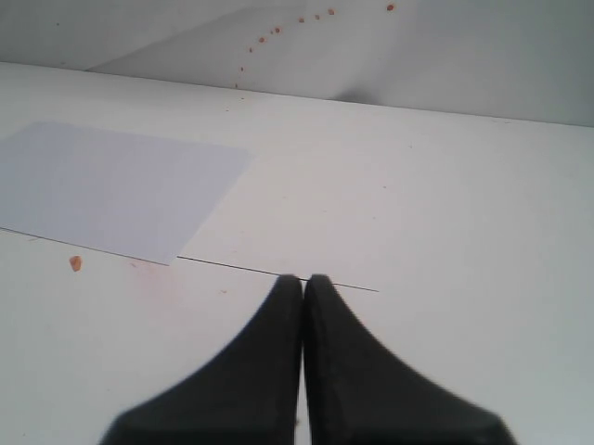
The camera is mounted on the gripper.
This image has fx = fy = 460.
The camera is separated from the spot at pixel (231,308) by 0.345 m.
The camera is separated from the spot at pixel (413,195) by 0.480 m.
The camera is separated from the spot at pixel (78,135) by 0.571 m.
